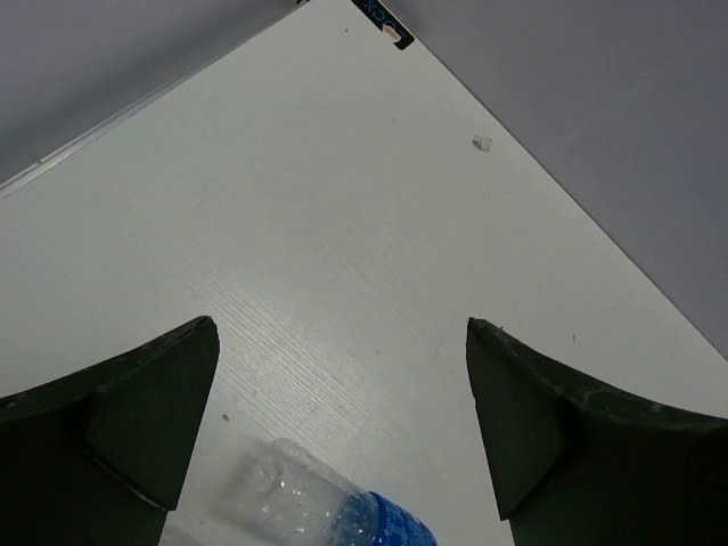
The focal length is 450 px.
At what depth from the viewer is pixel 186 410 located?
0.399ft

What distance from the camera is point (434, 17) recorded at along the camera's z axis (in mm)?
548

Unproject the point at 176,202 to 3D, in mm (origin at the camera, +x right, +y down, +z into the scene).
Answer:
(-170, -64, 401)

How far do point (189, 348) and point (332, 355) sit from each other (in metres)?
0.299

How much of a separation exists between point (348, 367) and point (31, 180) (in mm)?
314

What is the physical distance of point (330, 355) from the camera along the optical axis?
1.368 feet

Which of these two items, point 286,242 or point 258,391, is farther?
point 286,242

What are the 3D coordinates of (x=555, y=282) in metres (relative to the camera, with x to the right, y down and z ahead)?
(0.234, 0.011, 0.550)

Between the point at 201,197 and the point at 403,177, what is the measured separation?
0.221 metres

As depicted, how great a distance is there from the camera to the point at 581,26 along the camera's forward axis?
463 mm

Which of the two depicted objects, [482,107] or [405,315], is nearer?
[405,315]

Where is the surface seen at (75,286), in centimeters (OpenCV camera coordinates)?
(-23.1, 1.1, 35.1)

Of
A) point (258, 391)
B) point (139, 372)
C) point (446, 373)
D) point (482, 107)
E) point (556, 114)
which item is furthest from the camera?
point (482, 107)

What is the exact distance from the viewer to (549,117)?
549 mm

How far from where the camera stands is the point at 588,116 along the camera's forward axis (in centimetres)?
52.0

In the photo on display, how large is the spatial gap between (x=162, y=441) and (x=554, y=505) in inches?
3.47

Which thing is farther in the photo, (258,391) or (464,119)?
(464,119)

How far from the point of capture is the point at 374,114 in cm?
51.5

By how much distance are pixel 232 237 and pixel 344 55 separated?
26.7cm

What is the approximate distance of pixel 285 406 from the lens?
0.388m

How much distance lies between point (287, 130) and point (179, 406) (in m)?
0.396

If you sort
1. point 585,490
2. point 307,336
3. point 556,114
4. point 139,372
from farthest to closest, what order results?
point 556,114 → point 307,336 → point 139,372 → point 585,490

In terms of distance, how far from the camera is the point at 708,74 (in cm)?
43.0
